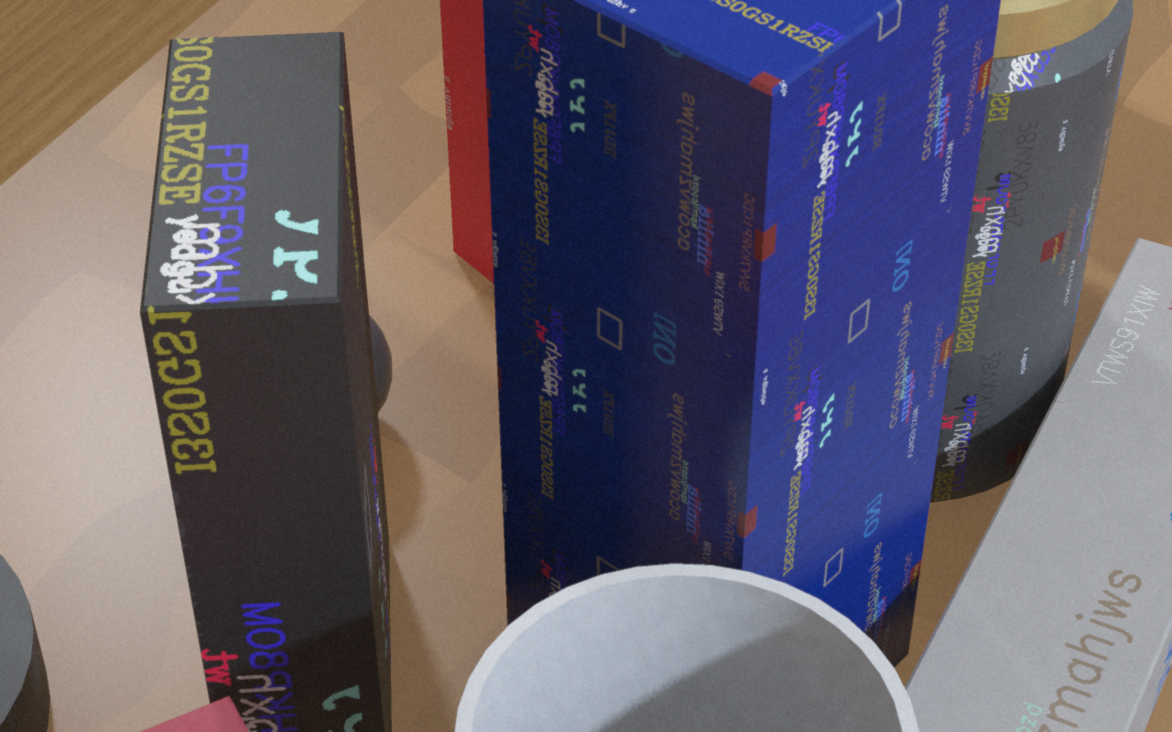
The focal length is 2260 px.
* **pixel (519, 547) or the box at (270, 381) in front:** the box at (270, 381)
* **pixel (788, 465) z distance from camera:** 0.438m
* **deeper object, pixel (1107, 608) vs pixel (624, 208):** pixel (1107, 608)
